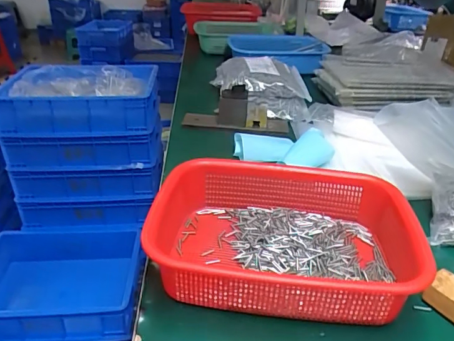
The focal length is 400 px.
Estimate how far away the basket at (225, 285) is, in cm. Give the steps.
Opposite edges: (140, 233), (436, 264)
Real span ≈ 34.7 cm
Span in the image = sqrt((436 - 140)^2 + (264 - 233)^2) = 298 px
Depth = focal length * real span / span in the image = 400 * 34.7 / 298 = 46.6 cm
